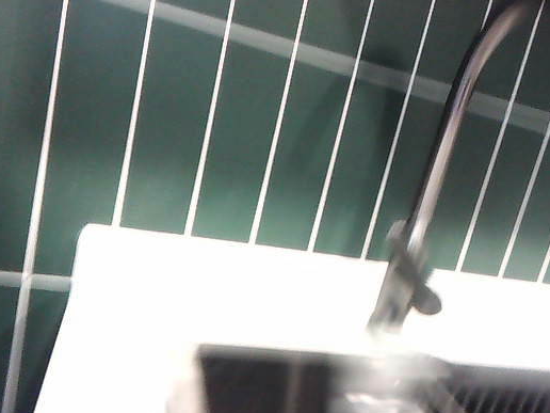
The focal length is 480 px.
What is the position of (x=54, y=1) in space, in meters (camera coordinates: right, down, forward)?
(-0.208, -0.195, 0.478)

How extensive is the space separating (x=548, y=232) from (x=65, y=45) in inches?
26.68

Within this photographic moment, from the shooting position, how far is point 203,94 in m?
0.531

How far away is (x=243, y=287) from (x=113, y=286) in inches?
5.67

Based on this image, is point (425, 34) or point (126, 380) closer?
point (126, 380)

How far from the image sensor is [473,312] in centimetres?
68.9

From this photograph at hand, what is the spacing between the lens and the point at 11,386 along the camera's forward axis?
1.852 ft

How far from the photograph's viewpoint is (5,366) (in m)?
0.557

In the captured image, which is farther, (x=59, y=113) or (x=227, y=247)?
(x=227, y=247)

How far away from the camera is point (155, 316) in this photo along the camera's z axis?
488 mm

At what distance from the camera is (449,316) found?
665 millimetres

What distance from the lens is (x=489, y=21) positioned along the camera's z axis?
1.541ft

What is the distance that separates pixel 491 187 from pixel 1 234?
60.0 cm

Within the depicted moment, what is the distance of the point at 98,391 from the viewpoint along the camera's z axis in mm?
362

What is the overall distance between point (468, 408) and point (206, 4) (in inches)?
20.24

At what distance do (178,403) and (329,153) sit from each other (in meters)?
0.334

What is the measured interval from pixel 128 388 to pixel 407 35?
474 millimetres

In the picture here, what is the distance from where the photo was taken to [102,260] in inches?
21.06

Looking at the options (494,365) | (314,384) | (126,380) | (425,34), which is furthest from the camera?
(425,34)

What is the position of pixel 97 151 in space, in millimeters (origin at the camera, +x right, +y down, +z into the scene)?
(-184, -58, 521)

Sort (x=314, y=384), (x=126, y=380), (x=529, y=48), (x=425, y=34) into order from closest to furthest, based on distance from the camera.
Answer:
(x=126, y=380) < (x=314, y=384) < (x=425, y=34) < (x=529, y=48)

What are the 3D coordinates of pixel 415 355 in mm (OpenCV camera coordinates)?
(152, 162, 518)

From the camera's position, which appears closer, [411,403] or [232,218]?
[411,403]
